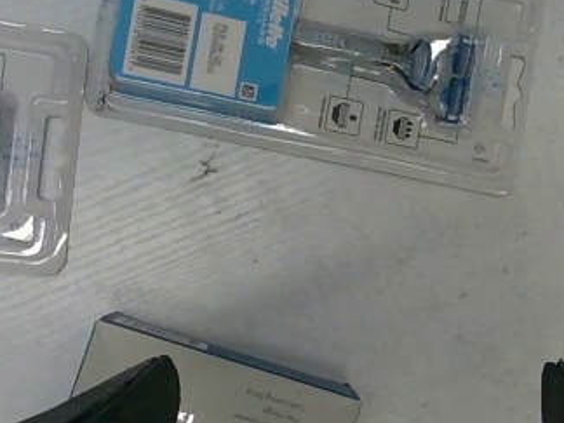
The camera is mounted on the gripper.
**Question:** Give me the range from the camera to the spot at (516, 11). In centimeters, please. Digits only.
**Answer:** 33.0

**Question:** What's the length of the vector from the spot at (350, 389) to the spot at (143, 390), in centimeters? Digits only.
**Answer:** 18.4

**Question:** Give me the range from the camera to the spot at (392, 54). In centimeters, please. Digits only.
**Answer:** 32.1

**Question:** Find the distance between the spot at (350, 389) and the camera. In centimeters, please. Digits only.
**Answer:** 29.9

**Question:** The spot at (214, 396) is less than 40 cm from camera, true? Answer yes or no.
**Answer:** yes

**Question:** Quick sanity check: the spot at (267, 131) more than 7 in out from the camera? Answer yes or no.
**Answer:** yes

